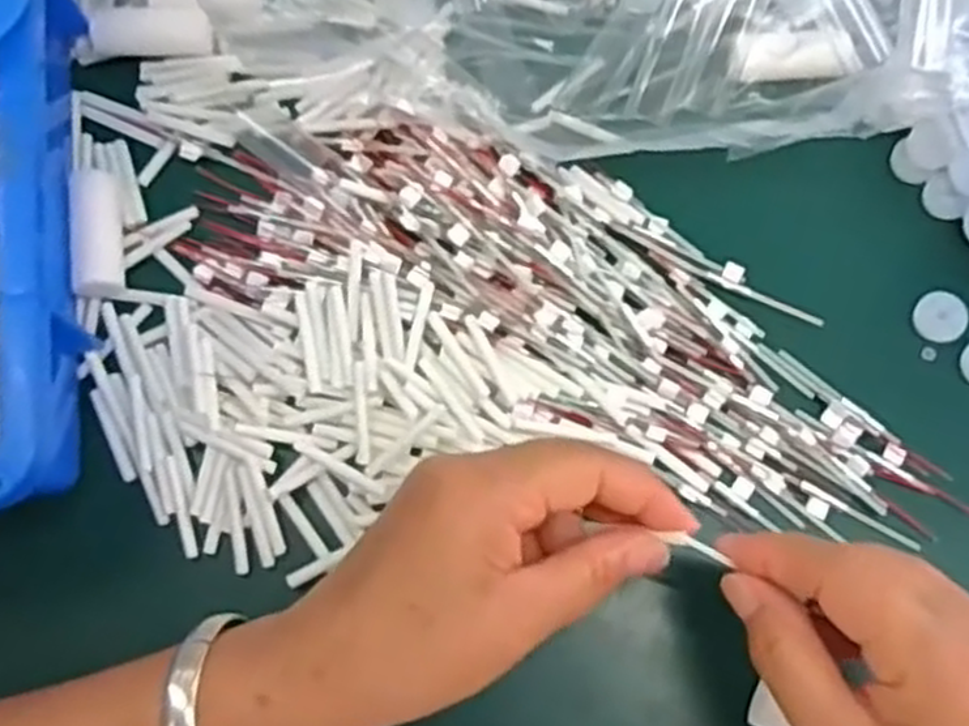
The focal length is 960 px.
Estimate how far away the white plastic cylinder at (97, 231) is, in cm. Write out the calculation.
Edges: (95, 167), (99, 298)
True size ≈ 5.4 cm
Size in pixels = sqrt((99 - 95)^2 + (298 - 167)^2) = 131 px
Distance from the camera = focal length * true size / size in pixels = 960 * 5.4 / 131 = 39.6 cm
